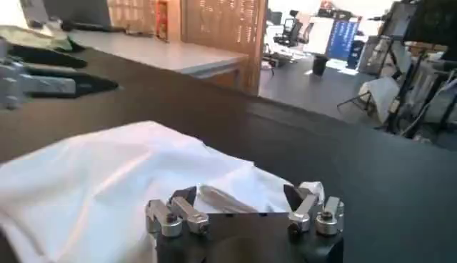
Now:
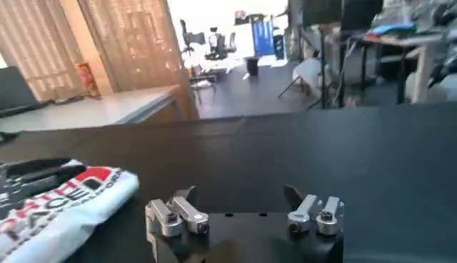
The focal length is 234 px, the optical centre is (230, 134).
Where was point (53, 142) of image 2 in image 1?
[114, 68]
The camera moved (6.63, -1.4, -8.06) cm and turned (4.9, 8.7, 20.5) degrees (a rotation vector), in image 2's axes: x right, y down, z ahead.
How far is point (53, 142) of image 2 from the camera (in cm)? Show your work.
In image 1: (114, 68)
Lens distortion: small
Without the rotation = (114, 68) rotated by (-4.9, -8.7, -20.5) degrees = (54, 138)
Shift in y = 138 - 142 = -4 px, too small to triangulate
Estimated depth ≈ 73.1 cm
